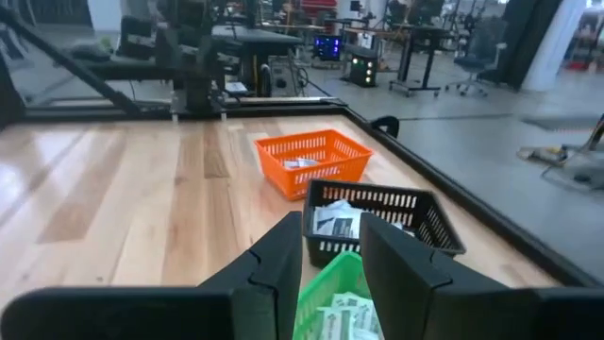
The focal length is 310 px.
Operator: Need depth of the surface at (538, 176) from the camera. [metres] Leave out the unit.
Robot: 2.06
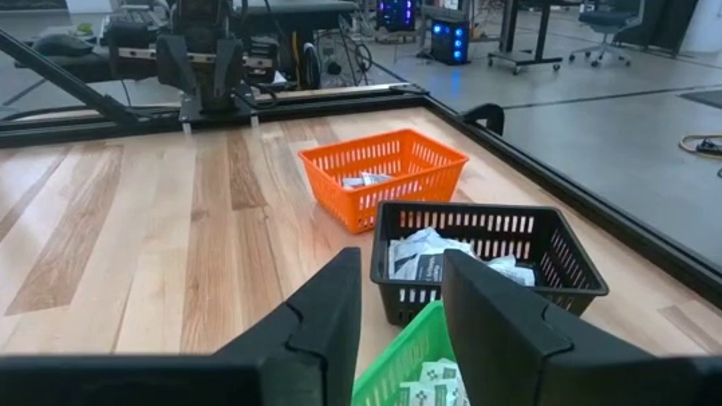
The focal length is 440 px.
Operator: Need depth of the surface at (665, 181) from the camera. [metres] Leave out the unit.
Robot: 1.94
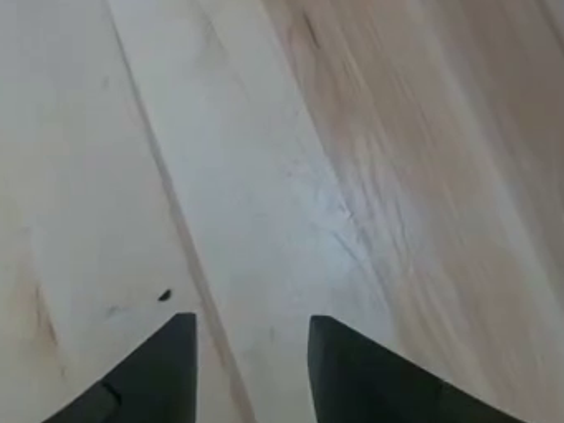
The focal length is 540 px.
Operator: Need depth of the surface at (66, 351) from the camera. [metres] Leave out the unit.
Robot: 0.13
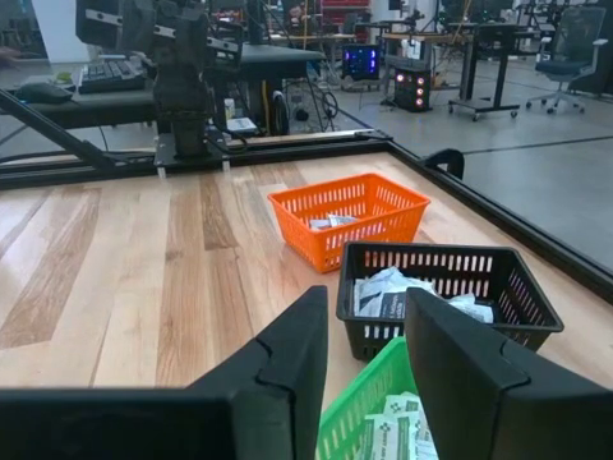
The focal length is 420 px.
Operator: Need depth of the surface at (388, 194) from the camera. [metres] Leave out the unit.
Robot: 0.52
